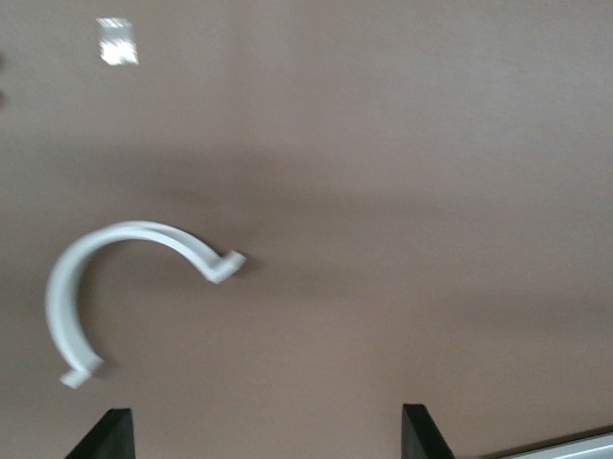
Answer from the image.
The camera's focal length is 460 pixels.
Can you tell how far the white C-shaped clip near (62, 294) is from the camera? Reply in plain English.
383 mm from the camera.

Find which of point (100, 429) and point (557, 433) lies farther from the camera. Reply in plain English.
That would be point (557, 433).

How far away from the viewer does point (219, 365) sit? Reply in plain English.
Somewhere near 408 mm.

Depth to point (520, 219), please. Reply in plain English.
About 363 mm.

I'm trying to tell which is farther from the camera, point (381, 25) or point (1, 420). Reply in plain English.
Looks like point (1, 420).

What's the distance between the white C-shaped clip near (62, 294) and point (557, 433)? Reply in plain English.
It comes to 456 mm.

